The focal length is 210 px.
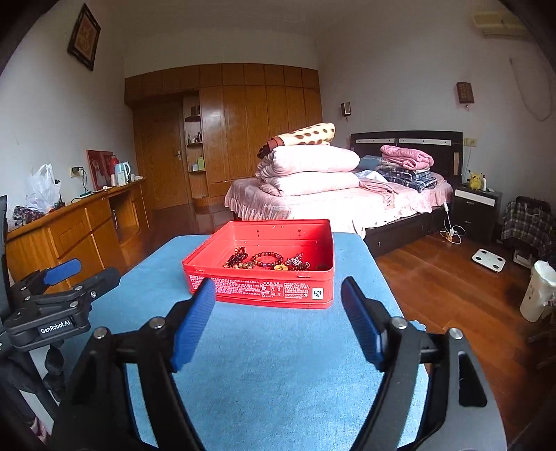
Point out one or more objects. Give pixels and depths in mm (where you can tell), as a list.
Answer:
- jewelry [269,262]: 464 mm
- white scale [488,260]
- white bin [537,291]

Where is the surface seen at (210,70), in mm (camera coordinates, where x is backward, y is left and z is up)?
(-2814, 1180, 2707)

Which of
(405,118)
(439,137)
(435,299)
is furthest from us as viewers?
(405,118)

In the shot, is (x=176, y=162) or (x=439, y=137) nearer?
(x=439, y=137)

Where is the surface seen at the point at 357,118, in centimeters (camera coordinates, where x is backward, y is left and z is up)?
(-296.1, -127.2, 177.2)

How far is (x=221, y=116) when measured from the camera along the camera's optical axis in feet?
10.402

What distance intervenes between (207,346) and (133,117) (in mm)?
4427

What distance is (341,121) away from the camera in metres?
3.339

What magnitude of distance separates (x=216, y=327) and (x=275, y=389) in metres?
0.134

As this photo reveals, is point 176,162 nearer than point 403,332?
No

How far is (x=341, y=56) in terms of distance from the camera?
2.739 meters

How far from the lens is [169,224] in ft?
9.275

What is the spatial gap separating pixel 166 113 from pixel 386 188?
3.865m

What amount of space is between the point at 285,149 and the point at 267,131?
2.604 metres

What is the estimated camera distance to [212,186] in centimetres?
348.4

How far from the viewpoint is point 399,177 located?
1601 millimetres

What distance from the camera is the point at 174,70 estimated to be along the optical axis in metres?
2.584

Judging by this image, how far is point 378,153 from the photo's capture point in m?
2.719
